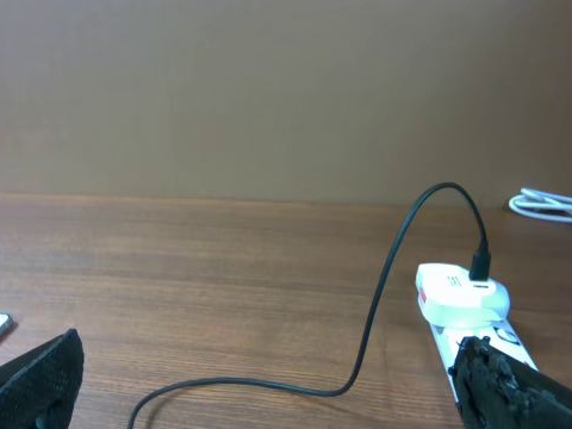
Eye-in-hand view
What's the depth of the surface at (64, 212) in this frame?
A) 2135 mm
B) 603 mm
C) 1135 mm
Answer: B
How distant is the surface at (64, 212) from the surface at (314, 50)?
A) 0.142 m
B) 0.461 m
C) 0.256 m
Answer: B
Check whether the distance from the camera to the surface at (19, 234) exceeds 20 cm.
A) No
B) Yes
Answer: B
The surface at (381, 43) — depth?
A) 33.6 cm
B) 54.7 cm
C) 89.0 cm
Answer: B
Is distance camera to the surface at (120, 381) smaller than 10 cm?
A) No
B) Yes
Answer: A
